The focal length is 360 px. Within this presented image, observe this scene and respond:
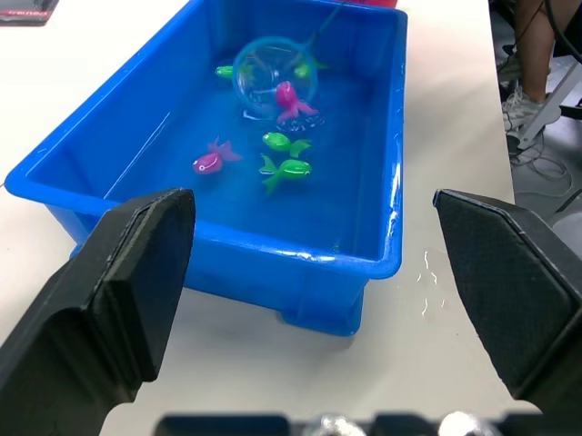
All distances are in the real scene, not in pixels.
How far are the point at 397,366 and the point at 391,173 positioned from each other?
110 mm

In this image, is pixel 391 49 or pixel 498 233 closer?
pixel 498 233

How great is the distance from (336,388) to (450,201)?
0.471 feet

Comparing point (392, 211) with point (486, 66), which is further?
point (486, 66)

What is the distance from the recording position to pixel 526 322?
0.207 ft

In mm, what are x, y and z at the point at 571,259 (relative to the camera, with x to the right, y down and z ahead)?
(49, 7, 61)

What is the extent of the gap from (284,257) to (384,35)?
0.26 m

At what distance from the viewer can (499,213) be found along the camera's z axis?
73mm

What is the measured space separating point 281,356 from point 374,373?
5.3 centimetres

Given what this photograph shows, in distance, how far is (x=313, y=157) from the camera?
27.9 centimetres

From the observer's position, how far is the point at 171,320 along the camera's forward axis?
0.08m

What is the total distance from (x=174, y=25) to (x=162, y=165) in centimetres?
11.4

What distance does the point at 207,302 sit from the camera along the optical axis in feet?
0.73

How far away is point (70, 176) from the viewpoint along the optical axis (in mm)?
204

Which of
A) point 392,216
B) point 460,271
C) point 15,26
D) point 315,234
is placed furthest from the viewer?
point 15,26

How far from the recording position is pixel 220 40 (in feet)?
1.12

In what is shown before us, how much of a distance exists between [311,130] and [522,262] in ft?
0.81

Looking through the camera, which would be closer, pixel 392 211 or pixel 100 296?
pixel 100 296

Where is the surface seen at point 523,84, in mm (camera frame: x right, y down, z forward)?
(721, -407, 1082)

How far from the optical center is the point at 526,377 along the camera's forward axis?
0.06 metres

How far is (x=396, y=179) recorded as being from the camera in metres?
0.20

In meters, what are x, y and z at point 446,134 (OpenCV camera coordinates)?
(0.155, -0.081, 0.349)

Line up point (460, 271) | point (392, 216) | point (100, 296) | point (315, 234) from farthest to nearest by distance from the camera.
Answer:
point (315, 234) → point (392, 216) → point (460, 271) → point (100, 296)
